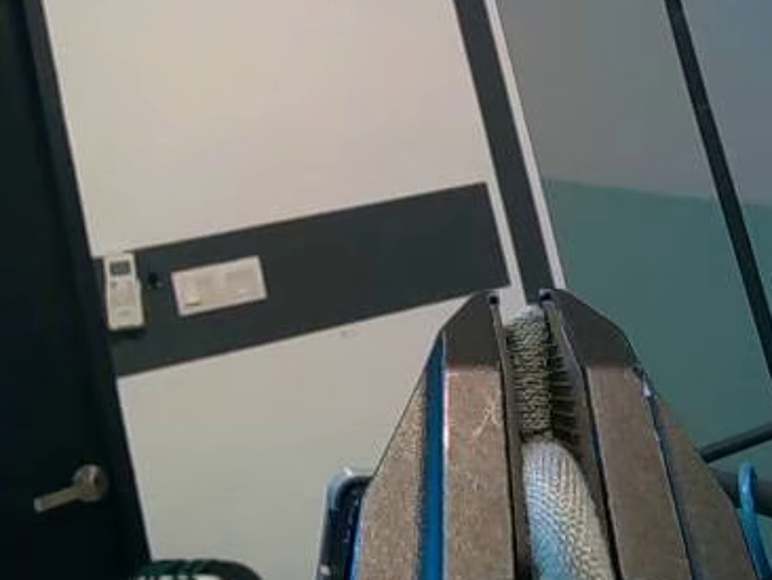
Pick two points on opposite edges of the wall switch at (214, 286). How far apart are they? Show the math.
True size ≈ 14.9 cm
Edge pixels: (175, 295), (262, 277)
Size in pixels = √((262 − 175)² + (295 − 277)²) = 89 px
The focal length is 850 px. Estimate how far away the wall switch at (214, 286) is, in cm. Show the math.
Depth = focal length × true size ÷ size in pixels = 850 × 14.9 ÷ 89 = 142.3 cm
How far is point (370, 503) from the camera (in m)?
0.074
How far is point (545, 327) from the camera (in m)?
0.098
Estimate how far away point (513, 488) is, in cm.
7.4
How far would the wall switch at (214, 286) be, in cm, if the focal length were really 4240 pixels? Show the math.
Depth = focal length × true size ÷ size in pixels = 4240 × 14.9 ÷ 89 = 709.8 cm
